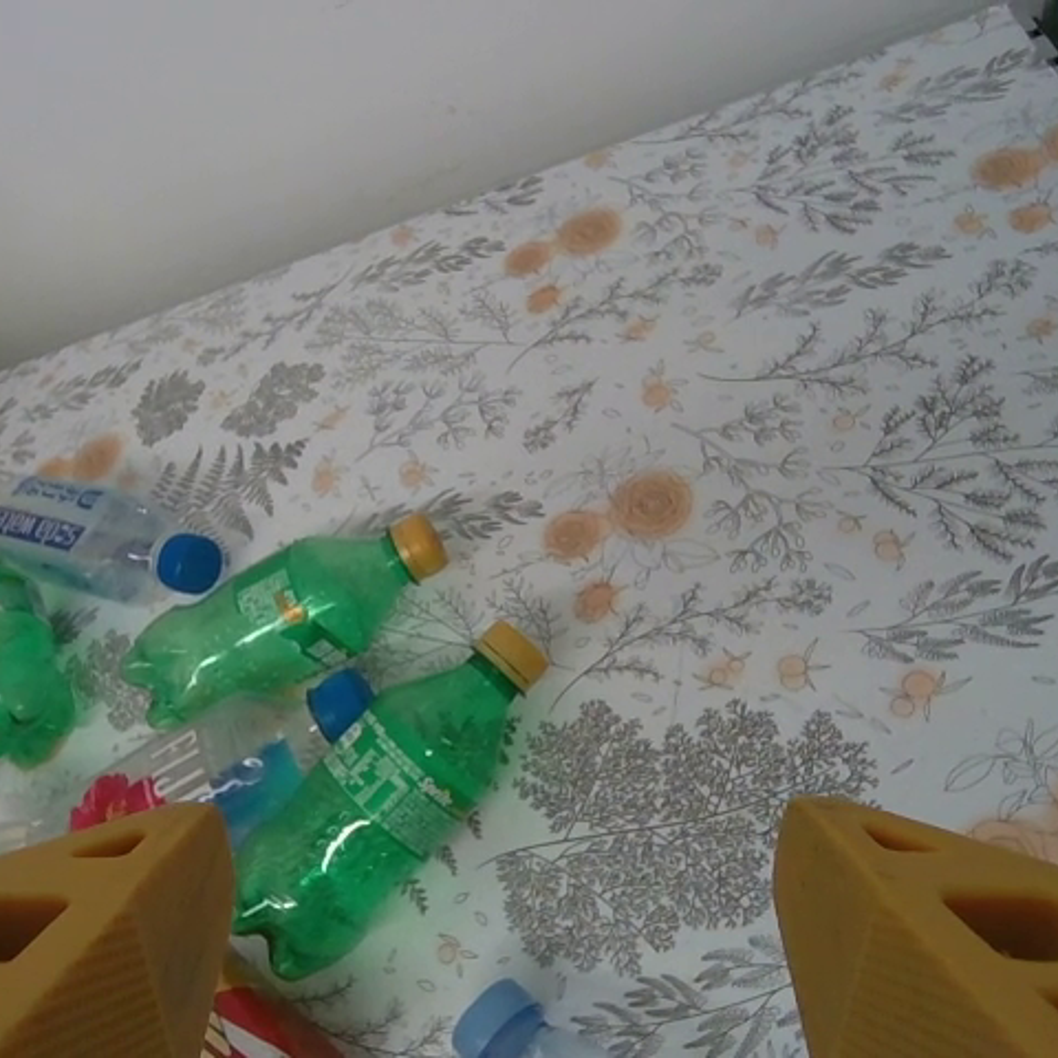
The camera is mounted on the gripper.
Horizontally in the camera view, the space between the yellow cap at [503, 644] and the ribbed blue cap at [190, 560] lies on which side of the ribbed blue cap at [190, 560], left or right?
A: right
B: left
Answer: A
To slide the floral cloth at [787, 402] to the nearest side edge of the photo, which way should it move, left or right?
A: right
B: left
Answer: A
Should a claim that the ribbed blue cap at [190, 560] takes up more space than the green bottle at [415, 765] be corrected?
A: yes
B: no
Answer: A
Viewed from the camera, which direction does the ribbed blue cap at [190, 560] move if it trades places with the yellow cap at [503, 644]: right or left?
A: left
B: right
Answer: B
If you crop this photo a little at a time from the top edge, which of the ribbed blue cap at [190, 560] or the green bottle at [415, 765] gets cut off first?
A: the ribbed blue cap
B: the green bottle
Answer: A
